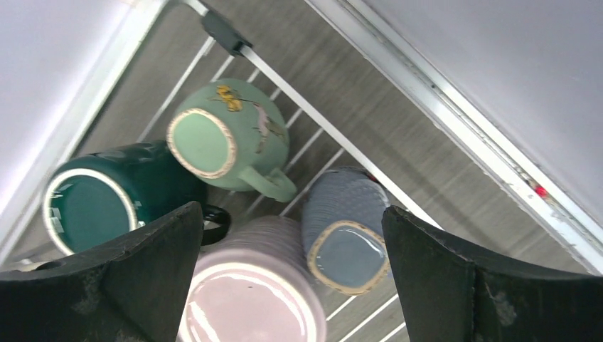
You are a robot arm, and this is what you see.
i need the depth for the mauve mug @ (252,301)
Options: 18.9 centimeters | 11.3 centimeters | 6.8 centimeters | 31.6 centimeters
18.9 centimeters
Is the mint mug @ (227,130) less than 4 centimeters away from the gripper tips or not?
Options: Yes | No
No
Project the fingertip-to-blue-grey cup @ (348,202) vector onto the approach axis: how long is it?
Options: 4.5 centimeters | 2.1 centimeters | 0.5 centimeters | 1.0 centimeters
2.1 centimeters
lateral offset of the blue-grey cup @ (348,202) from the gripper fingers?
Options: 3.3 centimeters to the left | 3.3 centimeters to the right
3.3 centimeters to the right
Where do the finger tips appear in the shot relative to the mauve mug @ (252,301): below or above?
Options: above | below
above
